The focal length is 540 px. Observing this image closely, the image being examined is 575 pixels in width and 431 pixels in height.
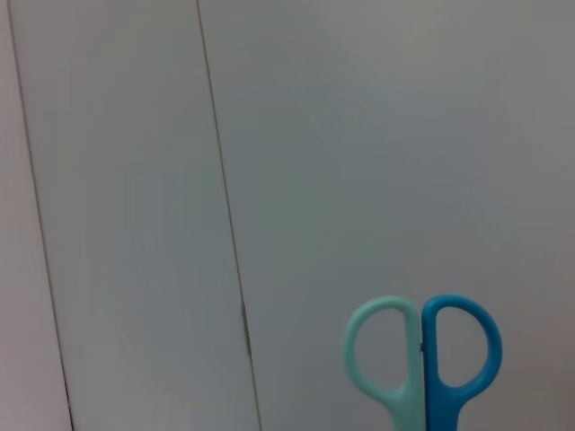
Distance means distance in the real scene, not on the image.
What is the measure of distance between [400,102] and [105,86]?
368 mm

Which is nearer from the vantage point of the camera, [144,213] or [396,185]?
[396,185]

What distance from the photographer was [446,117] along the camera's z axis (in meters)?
0.347

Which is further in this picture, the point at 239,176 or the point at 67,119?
the point at 67,119

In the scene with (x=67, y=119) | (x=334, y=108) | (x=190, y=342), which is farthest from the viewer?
(x=67, y=119)

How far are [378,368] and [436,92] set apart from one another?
19.9cm

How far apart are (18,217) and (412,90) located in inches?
23.00

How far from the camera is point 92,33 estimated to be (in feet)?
1.982

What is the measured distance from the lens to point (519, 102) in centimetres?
31.8

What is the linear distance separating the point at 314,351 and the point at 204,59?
0.273 m

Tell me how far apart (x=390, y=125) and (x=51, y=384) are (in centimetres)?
61.9

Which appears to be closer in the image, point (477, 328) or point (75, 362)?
point (477, 328)

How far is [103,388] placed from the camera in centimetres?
68.5

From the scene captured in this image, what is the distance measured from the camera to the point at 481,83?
0.331 m

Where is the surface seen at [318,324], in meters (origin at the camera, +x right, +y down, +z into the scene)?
(0.020, 0.086, 0.432)

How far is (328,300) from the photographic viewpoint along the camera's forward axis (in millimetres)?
423

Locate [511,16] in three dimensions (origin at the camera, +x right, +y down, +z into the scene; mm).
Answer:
(126, -115, 317)

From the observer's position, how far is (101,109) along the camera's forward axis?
0.611 m

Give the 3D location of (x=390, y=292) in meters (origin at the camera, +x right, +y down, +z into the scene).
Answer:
(0.068, 0.054, 0.385)

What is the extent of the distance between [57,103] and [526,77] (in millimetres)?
560

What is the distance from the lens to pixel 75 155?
26.03 inches

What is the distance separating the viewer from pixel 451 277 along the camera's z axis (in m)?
0.355

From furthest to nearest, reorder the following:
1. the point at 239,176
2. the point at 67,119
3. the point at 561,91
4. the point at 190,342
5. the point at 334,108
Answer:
the point at 67,119
the point at 190,342
the point at 239,176
the point at 334,108
the point at 561,91
